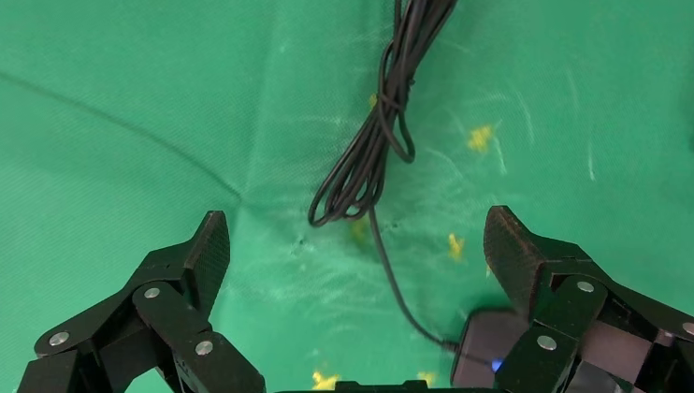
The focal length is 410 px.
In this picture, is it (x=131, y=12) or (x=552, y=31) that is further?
(x=552, y=31)

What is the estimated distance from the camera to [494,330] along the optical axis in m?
0.217

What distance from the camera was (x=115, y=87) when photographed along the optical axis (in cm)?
15.8

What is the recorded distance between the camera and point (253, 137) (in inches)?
6.89

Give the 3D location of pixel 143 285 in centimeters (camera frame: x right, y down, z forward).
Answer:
(-5.2, 2.3, 10.1)

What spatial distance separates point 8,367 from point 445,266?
202mm

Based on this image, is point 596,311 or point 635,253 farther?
point 635,253

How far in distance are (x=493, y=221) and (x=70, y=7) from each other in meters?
0.176

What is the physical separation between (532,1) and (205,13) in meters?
0.152

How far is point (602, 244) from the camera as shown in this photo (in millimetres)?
235

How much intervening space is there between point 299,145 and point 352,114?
0.027 meters

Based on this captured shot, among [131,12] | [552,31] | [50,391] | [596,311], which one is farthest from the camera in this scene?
[552,31]

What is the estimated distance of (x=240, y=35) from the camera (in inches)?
6.57

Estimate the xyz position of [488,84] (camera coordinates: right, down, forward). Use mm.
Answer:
(68, -54, 199)

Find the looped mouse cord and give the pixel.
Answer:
[380,129]

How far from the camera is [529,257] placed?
11.9 centimetres

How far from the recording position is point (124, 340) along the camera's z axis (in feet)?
0.299

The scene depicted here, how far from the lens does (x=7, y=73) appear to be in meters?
0.147
